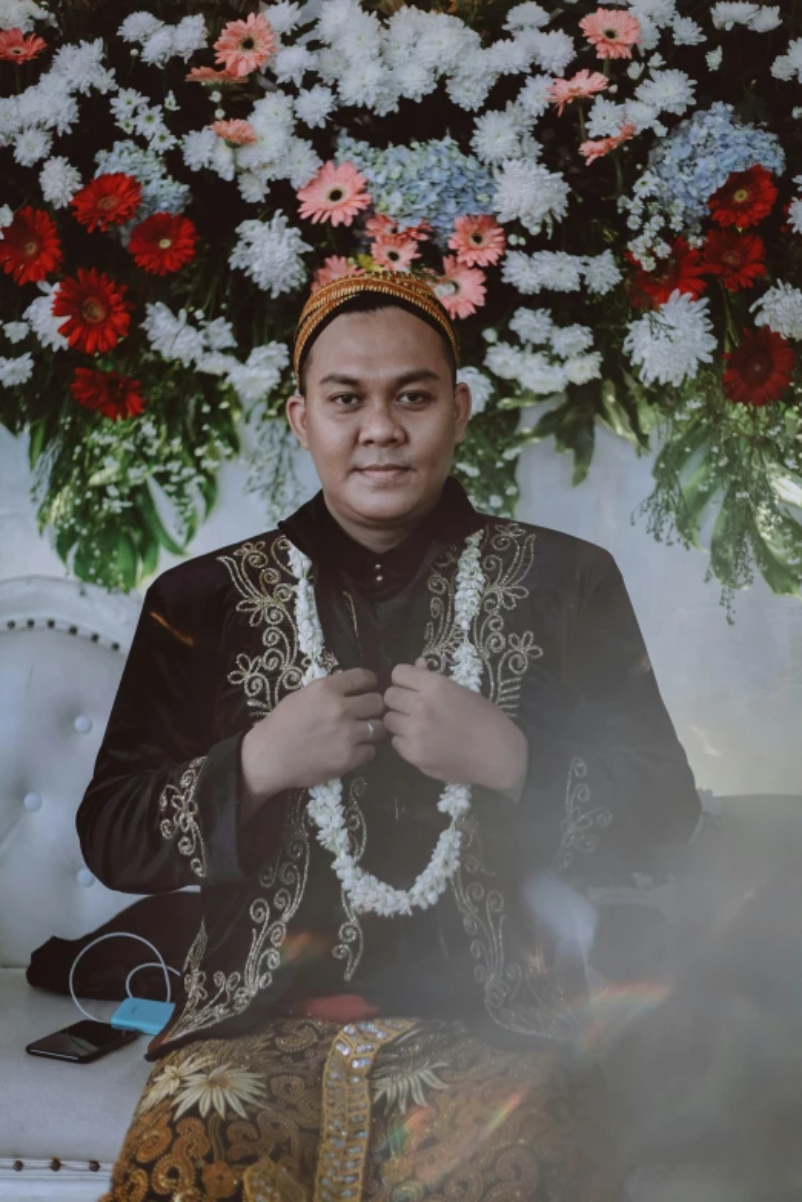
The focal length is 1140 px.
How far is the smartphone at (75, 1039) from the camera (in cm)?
156.5
